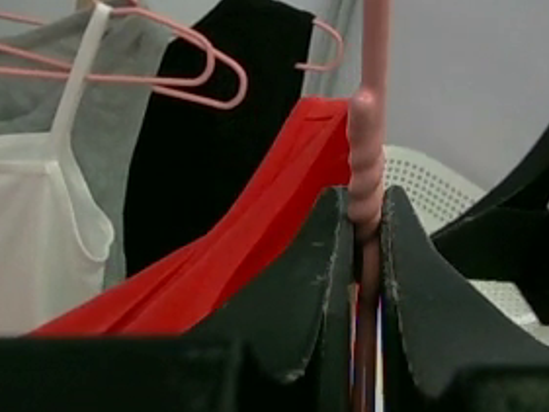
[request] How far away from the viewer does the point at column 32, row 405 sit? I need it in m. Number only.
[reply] 0.03
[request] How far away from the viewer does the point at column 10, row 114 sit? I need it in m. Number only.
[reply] 0.56
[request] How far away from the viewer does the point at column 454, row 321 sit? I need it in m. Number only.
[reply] 0.08
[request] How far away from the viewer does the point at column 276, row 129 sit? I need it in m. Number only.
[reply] 0.58
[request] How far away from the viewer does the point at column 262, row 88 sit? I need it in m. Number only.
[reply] 0.56
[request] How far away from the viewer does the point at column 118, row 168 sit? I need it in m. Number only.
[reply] 0.55
